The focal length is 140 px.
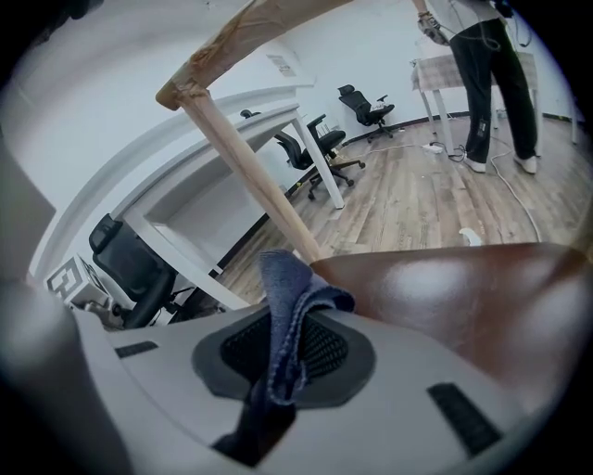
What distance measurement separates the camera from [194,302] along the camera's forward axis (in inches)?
41.03

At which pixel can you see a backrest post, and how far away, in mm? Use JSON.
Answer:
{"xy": [249, 167], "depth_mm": 116}

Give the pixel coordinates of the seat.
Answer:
(463, 298)

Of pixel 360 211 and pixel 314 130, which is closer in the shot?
pixel 360 211

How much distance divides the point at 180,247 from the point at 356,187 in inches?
65.47

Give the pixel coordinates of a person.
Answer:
(511, 87)

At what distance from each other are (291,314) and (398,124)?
3.27 metres

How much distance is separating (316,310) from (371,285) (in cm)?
6.4

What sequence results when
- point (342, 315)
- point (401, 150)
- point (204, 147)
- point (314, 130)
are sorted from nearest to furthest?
1. point (342, 315)
2. point (204, 147)
3. point (314, 130)
4. point (401, 150)

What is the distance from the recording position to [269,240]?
1259 millimetres

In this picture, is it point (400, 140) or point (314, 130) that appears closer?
point (314, 130)

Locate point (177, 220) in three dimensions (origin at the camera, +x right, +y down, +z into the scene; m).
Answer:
(-1.025, -0.156, 1.077)

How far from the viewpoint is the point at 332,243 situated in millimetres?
788

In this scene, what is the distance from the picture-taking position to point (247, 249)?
137.9 cm

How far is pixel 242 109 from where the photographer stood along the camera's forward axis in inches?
51.76

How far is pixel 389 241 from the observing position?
0.57 metres

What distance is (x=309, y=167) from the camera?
2.08 metres

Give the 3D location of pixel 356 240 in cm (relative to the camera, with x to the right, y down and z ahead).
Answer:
(35.1, 1.8, 69.6)

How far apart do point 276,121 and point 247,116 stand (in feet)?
2.90

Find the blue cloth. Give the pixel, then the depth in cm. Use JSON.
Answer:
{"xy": [285, 277], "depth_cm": 9.1}

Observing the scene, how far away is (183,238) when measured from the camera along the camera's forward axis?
1128 mm
